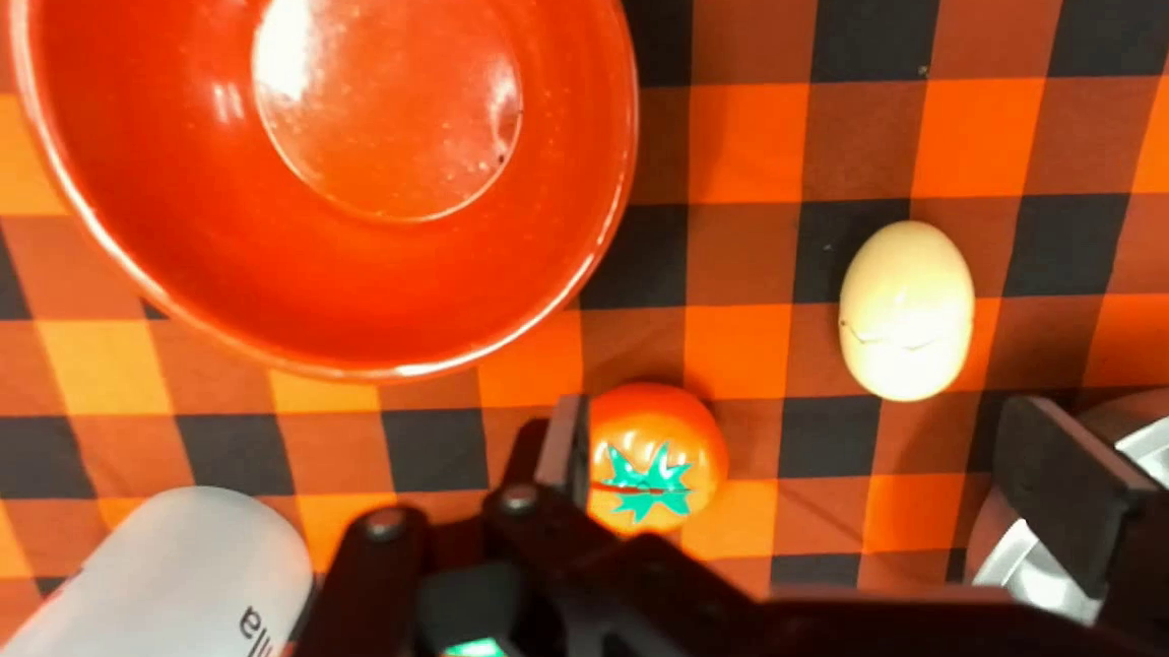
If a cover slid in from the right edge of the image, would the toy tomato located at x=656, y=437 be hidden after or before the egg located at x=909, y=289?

after

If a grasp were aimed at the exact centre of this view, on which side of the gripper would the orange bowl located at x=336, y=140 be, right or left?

left

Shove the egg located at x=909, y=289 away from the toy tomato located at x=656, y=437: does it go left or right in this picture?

right

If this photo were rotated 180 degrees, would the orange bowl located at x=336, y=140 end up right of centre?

yes

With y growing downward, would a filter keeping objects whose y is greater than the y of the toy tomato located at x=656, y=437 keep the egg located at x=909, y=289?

no

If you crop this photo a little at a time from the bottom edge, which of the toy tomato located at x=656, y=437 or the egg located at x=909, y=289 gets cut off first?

the toy tomato

